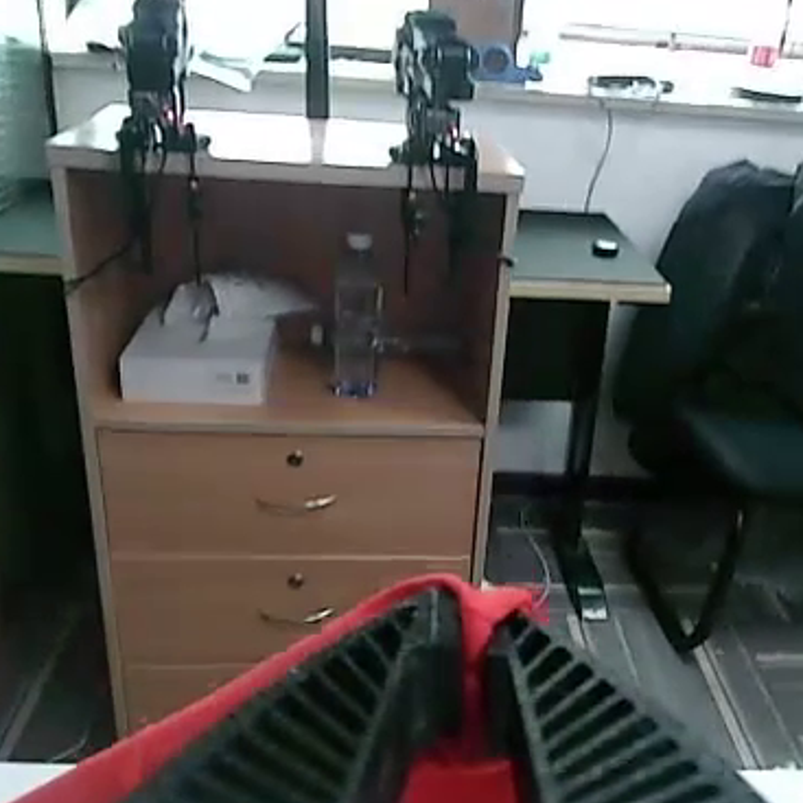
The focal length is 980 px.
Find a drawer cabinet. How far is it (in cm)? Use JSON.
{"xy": [289, 532], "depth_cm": 149.1}
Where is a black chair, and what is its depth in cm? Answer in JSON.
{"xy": [790, 429], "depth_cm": 202.8}
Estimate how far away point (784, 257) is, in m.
2.109
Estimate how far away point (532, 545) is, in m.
2.323
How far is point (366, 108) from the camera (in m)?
2.064
